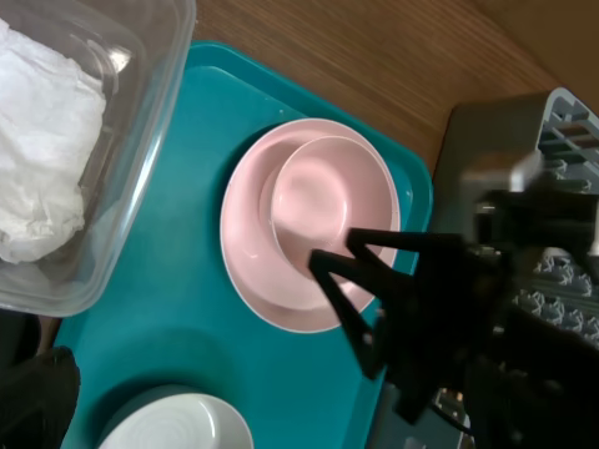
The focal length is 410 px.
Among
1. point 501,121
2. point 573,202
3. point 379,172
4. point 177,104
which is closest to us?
point 573,202

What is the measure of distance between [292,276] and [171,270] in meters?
0.109

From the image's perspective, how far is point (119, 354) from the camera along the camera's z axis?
29.6 cm

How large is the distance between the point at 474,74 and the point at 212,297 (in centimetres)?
39.5

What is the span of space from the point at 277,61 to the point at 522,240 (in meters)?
0.260

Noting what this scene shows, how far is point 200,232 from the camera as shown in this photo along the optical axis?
32.5 centimetres

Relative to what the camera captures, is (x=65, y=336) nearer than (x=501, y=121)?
Yes

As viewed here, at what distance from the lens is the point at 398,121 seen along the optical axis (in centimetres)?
43.0

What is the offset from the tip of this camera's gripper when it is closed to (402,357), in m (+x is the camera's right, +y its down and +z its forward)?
(0.057, 0.031, 0.107)

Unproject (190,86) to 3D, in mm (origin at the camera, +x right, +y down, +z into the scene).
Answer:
(-86, -108, 313)

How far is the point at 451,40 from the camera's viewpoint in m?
0.463

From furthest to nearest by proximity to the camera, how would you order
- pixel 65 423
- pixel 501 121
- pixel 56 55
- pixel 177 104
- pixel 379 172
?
pixel 501 121 > pixel 379 172 > pixel 177 104 > pixel 56 55 > pixel 65 423

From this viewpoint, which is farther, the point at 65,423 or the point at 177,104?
the point at 177,104

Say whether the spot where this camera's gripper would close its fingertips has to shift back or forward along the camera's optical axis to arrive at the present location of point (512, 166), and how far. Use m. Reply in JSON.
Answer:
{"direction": "forward", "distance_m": 0.083}

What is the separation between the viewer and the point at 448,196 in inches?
17.15

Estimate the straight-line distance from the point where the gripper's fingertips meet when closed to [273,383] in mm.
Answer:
293

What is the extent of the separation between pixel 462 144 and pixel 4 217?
41.9 centimetres

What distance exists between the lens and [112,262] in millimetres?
193

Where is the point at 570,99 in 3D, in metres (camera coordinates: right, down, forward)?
(0.260, -0.121, 0.404)

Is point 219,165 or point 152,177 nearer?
point 152,177

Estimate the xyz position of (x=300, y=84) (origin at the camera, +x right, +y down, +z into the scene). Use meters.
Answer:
(0.000, -0.127, 0.366)

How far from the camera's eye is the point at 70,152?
251 millimetres

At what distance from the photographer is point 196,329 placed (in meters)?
0.327

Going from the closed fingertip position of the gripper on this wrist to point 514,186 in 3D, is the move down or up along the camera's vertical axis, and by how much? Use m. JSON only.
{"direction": "up", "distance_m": 0.050}

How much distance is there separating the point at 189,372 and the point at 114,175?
16.9 cm

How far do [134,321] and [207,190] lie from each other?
0.117 m

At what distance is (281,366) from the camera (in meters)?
0.370
